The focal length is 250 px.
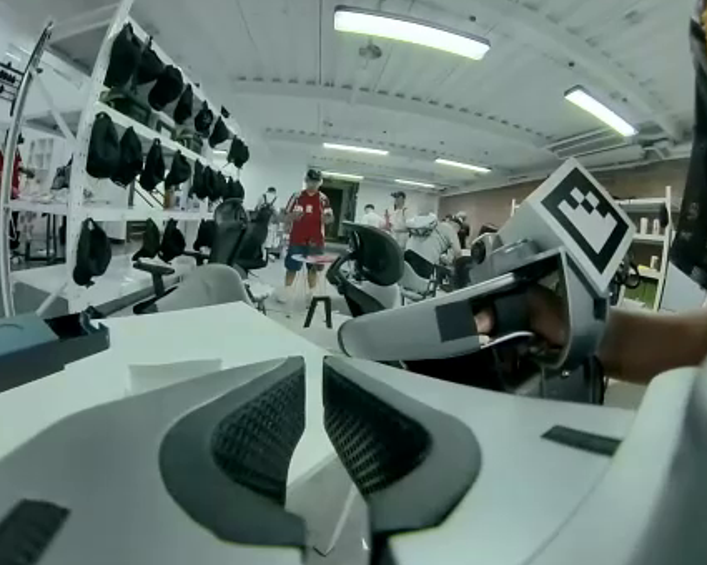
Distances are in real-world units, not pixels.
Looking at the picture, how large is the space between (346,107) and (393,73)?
1097 mm

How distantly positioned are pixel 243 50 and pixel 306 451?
11.244 ft

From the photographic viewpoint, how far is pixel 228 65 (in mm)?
2161

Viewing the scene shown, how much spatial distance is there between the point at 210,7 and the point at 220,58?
92.0 cm

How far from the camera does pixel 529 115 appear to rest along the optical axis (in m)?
2.794

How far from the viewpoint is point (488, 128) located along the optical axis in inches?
126.30

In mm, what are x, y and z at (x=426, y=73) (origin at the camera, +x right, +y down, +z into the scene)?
(953, -2348, 2297)

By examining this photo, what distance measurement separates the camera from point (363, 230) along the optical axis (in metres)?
0.725

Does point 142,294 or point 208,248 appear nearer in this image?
point 142,294

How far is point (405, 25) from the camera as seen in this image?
1232 millimetres

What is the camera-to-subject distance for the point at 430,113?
304.6 centimetres

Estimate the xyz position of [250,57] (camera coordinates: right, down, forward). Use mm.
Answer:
(-1141, -2635, 2053)

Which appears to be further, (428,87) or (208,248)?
(428,87)

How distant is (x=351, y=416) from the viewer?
0.089 m

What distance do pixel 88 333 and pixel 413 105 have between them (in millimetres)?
3944

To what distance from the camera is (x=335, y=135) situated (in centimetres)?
410.7

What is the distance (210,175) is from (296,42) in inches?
70.55

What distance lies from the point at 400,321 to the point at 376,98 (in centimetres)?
372.2

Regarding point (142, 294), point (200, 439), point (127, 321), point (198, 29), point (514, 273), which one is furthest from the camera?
point (198, 29)

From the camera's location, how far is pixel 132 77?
22.91 inches

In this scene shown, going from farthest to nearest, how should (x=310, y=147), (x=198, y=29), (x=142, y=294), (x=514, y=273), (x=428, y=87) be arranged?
(x=310, y=147), (x=428, y=87), (x=198, y=29), (x=142, y=294), (x=514, y=273)

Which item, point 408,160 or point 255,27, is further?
point 408,160

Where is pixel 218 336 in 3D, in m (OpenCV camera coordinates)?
(-0.340, 0.151, 0.596)
